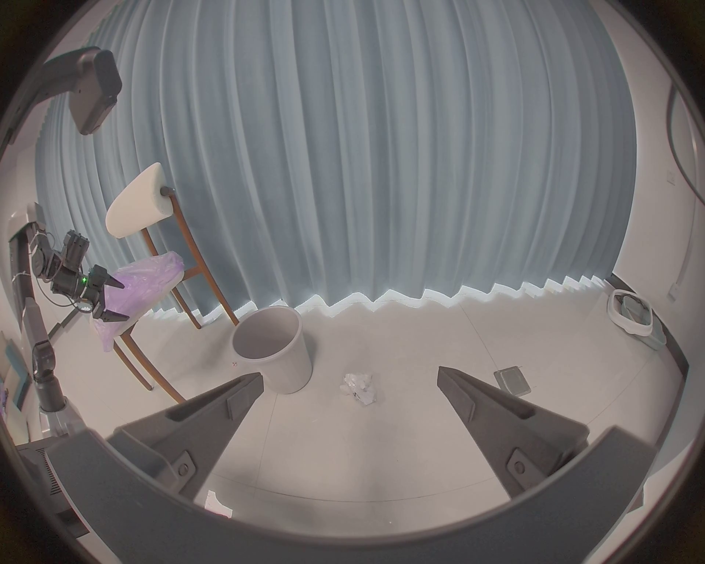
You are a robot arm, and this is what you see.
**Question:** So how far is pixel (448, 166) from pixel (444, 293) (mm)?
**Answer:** I'd say 590 mm.

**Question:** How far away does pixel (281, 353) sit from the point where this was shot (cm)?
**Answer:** Its depth is about 45.1 cm.

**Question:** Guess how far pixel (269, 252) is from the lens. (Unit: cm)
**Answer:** 75.9 cm, roughly.

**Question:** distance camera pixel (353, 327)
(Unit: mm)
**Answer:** The depth is 844 mm.

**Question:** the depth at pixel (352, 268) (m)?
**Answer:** Its depth is about 0.925 m.

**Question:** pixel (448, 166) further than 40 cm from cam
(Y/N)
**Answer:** Y.

